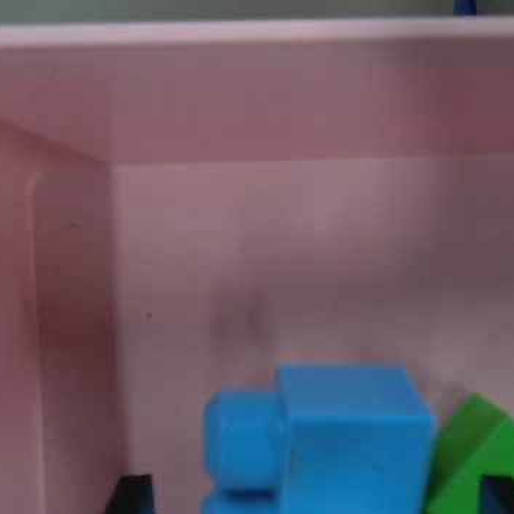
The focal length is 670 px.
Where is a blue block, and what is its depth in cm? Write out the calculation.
Pixel: (317, 462)
Edge pixels: (215, 483), (424, 483)
Size in the image = 424 - 215 = 209 px
Physical size ≈ 5.5 cm
Distance from the camera = focal length × physical size / size in the image = 670 × 5.5 / 209 = 17.6 cm
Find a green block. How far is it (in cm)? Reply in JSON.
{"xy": [481, 442], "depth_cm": 20.4}
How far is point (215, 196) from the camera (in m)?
0.232
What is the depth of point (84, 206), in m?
0.229
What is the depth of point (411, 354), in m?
0.235
